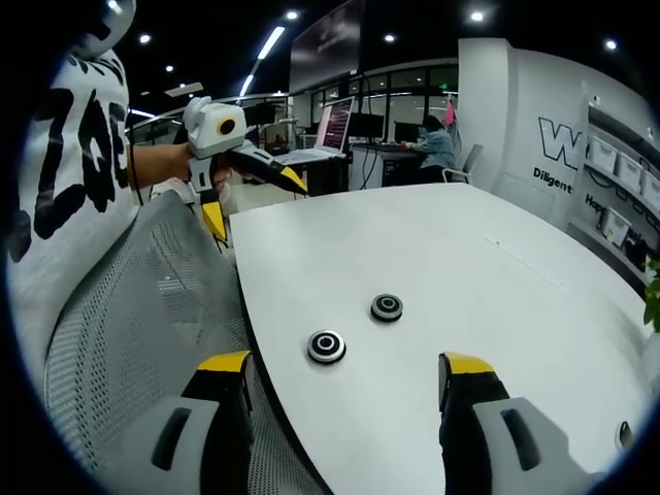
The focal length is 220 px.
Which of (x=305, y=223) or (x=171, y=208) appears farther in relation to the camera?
(x=305, y=223)

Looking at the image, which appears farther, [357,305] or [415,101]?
[415,101]

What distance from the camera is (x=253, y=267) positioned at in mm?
373

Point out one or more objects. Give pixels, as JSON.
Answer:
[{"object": "mesh chair", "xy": [144, 340]}]

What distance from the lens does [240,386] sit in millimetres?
104

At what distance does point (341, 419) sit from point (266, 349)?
12.3 centimetres

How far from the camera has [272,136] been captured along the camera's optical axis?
11.951ft

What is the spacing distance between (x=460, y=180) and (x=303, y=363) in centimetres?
225.8

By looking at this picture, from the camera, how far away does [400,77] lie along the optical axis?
284.8 centimetres

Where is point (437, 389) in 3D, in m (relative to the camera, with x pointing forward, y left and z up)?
(0.190, -0.108, -0.151)

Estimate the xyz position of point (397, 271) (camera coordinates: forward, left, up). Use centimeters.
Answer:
(37.3, -10.1, -3.3)

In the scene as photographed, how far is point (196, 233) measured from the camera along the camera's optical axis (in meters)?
0.28

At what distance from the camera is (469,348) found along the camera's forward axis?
0.760 ft

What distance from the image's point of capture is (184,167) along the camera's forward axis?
252 millimetres

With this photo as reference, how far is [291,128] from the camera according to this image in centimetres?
365.8

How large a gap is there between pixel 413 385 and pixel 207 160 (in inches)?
14.60

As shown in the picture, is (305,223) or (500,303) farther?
(305,223)

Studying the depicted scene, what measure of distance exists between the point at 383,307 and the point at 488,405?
0.21 meters
